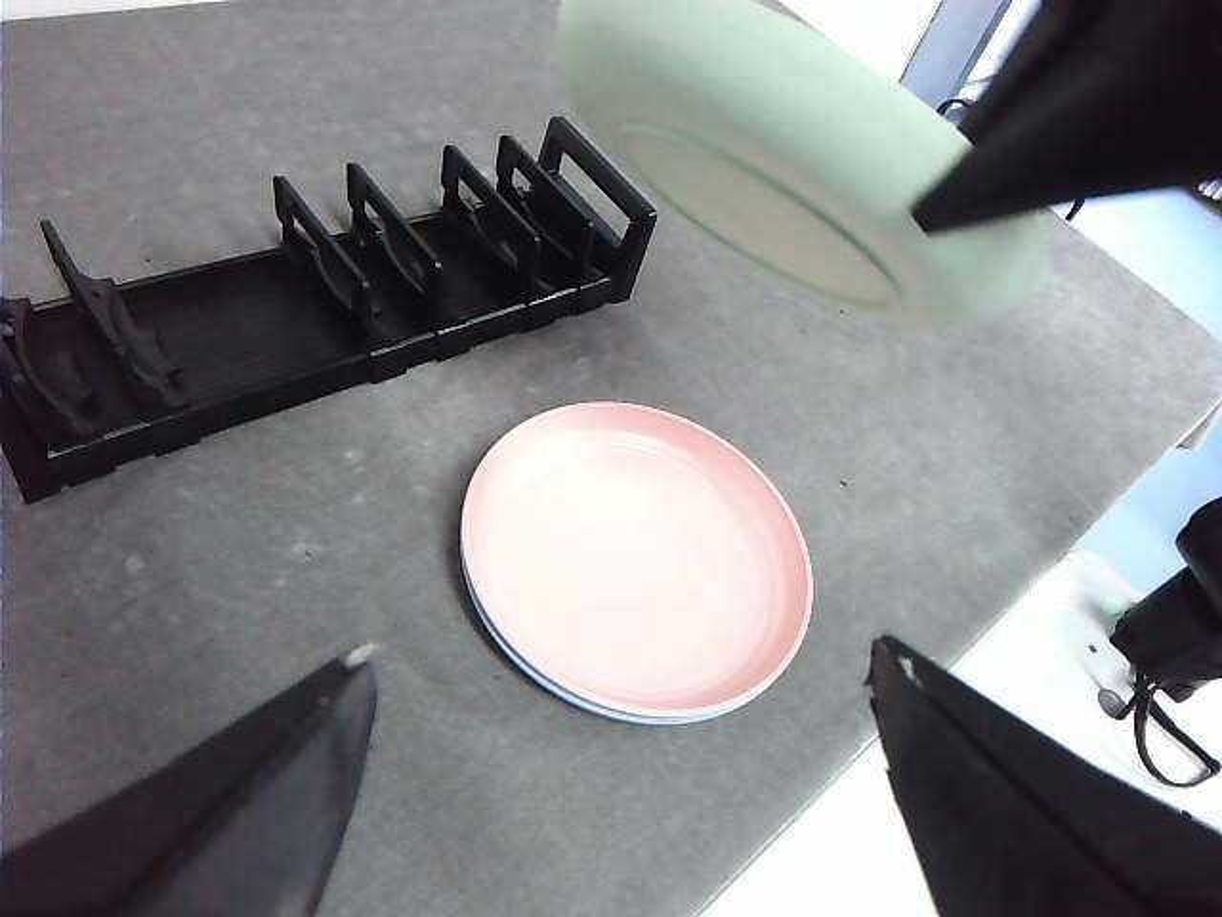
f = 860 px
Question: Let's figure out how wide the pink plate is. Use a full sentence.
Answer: In reality, the pink plate is 8.0 inches wide.

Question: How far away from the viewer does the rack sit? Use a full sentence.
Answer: Relative to the camera, the rack sits at a depth of 18.4 inches.

